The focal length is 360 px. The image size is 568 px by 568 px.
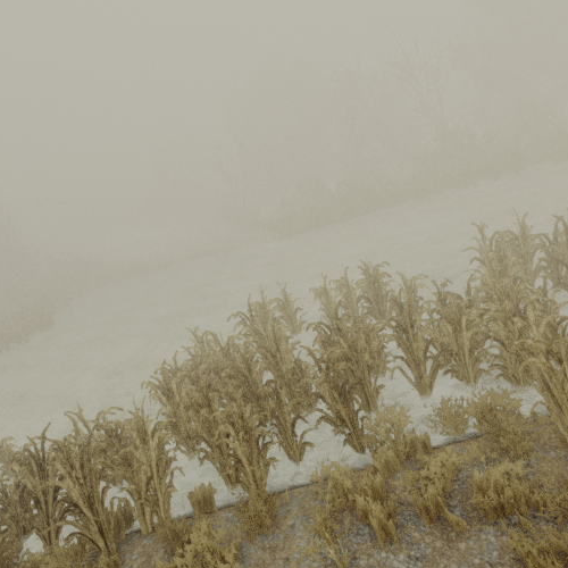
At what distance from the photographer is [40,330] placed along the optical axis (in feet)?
82.4

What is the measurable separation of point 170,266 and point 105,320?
15933 millimetres

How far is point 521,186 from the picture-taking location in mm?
19923

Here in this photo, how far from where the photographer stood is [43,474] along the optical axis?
18.0 ft

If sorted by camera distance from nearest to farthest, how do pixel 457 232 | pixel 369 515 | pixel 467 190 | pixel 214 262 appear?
pixel 369 515 → pixel 457 232 → pixel 467 190 → pixel 214 262

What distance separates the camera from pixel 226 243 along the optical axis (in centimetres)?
3124

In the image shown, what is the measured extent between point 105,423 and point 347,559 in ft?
15.6

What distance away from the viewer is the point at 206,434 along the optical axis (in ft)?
18.7

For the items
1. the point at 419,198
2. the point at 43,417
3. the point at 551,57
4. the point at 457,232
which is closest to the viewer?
the point at 43,417

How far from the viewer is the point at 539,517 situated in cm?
368

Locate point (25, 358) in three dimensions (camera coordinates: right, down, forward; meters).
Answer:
(-14.75, 4.23, 19.85)

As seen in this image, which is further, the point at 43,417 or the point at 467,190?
the point at 467,190

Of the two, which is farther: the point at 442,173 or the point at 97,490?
the point at 442,173

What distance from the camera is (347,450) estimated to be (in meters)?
5.92

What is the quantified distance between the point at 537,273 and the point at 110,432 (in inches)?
386

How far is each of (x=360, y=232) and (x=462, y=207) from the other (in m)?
5.56

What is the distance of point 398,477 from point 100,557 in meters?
3.96

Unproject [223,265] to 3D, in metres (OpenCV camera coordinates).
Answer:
(-4.75, -1.44, 27.86)

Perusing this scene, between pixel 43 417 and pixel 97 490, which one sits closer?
pixel 97 490

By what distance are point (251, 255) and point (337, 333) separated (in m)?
21.0
